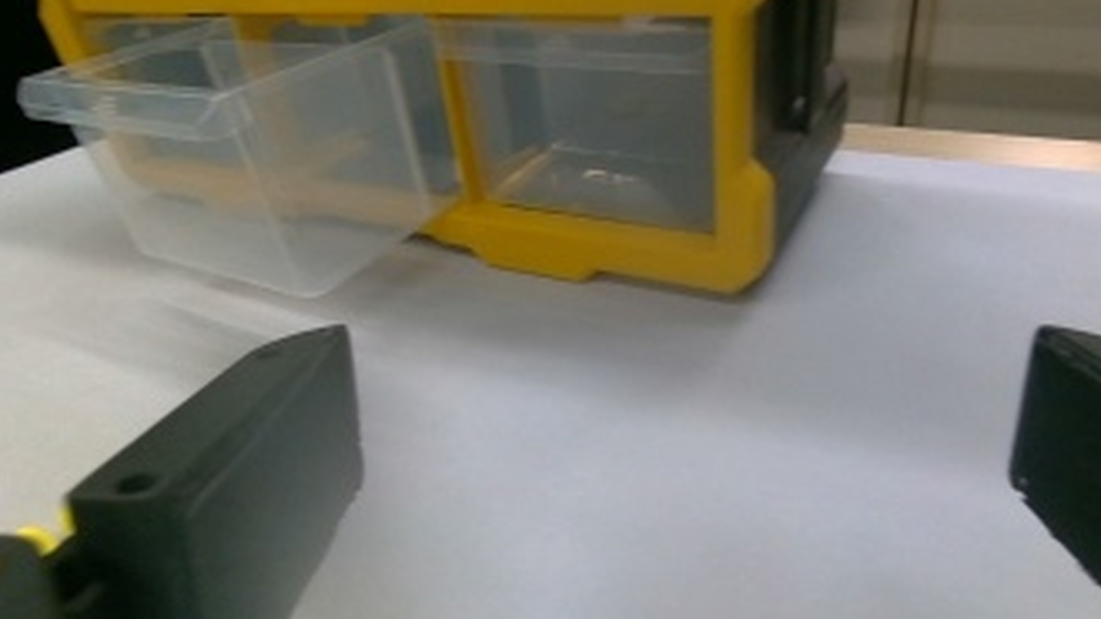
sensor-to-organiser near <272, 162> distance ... 24.1 cm
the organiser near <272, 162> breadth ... 13.8 cm
